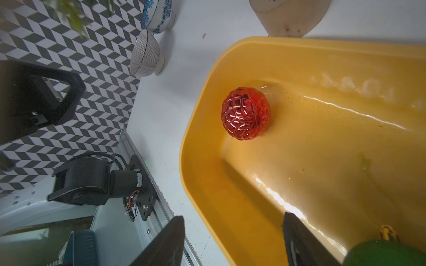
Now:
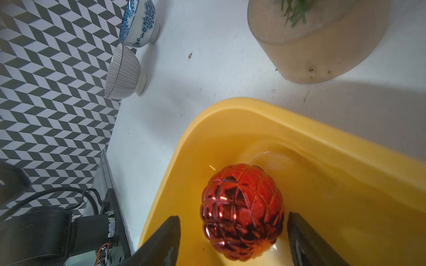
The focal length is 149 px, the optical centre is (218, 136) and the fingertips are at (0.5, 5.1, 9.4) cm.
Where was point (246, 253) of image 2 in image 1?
[248, 134]
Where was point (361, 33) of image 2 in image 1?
[312, 3]
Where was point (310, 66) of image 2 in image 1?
[286, 26]
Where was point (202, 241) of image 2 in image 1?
[218, 156]
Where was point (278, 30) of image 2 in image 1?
[266, 3]
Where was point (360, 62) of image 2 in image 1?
[318, 23]
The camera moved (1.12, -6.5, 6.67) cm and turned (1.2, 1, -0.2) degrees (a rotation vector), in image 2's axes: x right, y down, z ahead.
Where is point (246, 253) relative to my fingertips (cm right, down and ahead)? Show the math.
Match in image 1: (248, 134)
Lens distortion: small
Corrected for the turn = (248, 134) rotated by (-1.2, -1, 0.2) degrees = (245, 137)
Shift in y = 137 - 253 = -116 px
Pixels from centre = 137 - 136 = 1 px
Depth = (focal length · move down - pixels from centre · move ahead) / shift = (149 · (-6.5) - 1 · 6.67) / (-116) = (-968.5 - 6.67) / (-116) = -975.17 / (-116) = 8.4 cm
Right of the camera ≈ 1.5 cm
Down from the camera ≈ 6.2 cm
Offset = (right, down, depth) - fingertips = (1.5, 6.2, 8.4) - (0.5, 5.1, 9.4) = (1.0, 1.1, -1.0) cm
Between the fingers? yes
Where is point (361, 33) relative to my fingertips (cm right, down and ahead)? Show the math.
Match in image 1: (312, 3)
Lens distortion: small
Corrected for the turn = (312, 3) rotated by (-1.2, -1, 0.2) degrees = (307, 10)
Shift in x = 307 - 361 = -54 px
Pixels from centre = 307 - 218 = 89 px
Depth = (focal length · move right - pixels from centre · move ahead) / shift = (149 · 1.12 - 89 · 6.67) / (-54) = (166.88 - 593.63) / (-54) = -426.75 / (-54) = 7.9 cm
Right of the camera ≈ 7.6 cm
Down from the camera ≈ -5.2 cm
Offset = (right, down, depth) - fingertips = (7.6, -5.2, 7.9) - (0.5, 5.1, 9.4) = (7.1, -10.3, -1.5) cm
Between the fingers? no
